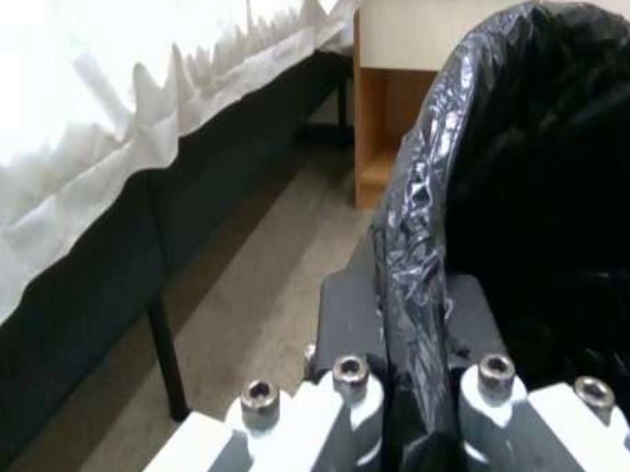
the spot at pixel column 350, row 87 vs the spot at pixel column 293, row 204, which is further away -> The spot at pixel column 350, row 87
Say how far the spot at pixel column 106, row 453 is from the spot at pixel column 242, row 303. Roughly is fine. -> 32 centimeters
Okay, the spot at pixel column 418, row 377 versus the spot at pixel column 228, row 178: which one's closer to the camera? -> The spot at pixel column 418, row 377
The spot at pixel column 106, row 453: less than 40 centimeters from camera? Yes or no? -> No
Checking: how far is the spot at pixel column 242, row 303 from my camera right now? Roughly is fine. -> 92 centimeters
